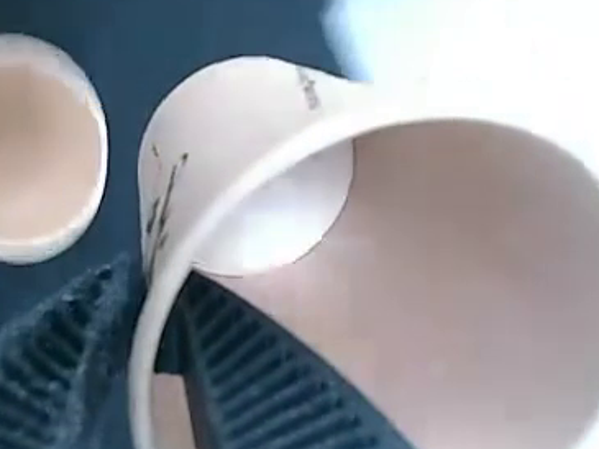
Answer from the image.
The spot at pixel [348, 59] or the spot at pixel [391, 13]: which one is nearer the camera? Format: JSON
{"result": "spot at pixel [348, 59]"}

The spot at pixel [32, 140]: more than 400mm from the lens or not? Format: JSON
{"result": false}

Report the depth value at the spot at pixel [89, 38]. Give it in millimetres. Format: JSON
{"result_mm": 372}

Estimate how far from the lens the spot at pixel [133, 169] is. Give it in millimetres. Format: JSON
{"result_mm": 396}

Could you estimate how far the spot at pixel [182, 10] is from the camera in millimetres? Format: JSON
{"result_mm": 415}

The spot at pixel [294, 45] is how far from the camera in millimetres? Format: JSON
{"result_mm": 483}

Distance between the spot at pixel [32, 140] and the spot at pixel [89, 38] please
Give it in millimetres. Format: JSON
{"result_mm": 82}

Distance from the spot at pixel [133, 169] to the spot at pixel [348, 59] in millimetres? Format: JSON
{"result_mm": 197}

